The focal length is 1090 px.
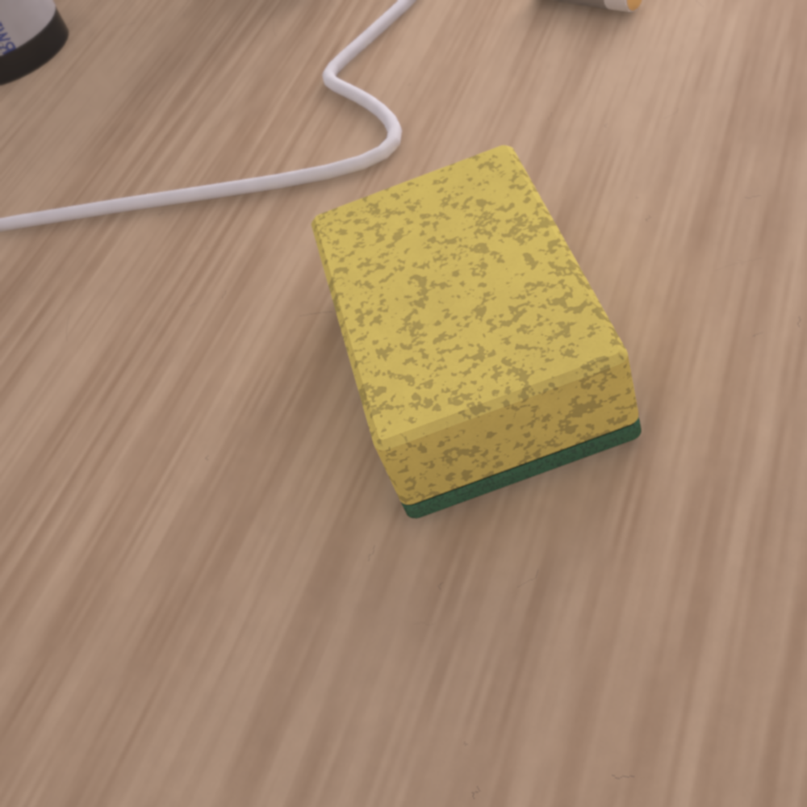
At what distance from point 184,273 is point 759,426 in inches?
8.78

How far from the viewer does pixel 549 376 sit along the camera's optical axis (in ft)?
0.933

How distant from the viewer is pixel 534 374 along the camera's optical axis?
28.6 cm

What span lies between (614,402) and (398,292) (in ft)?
0.239

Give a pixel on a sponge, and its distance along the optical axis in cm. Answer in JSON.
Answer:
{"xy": [472, 333], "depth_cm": 30.2}

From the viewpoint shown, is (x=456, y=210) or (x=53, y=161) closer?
(x=456, y=210)

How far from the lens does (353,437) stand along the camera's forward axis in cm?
33.7

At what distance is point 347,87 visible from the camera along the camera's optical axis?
0.462 metres

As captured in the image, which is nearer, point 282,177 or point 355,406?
point 355,406

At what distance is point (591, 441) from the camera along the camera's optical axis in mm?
303

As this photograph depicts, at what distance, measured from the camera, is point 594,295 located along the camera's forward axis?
0.988 feet

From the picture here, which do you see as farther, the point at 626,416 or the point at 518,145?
the point at 518,145

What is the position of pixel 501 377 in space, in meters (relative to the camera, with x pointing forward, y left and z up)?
(0.289, -0.026, 0.007)

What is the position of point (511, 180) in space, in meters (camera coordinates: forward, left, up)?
(0.343, -0.034, 0.070)

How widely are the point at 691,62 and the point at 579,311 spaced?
0.559ft

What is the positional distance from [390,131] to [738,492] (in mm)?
217

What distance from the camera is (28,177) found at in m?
0.497

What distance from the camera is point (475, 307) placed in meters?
0.309
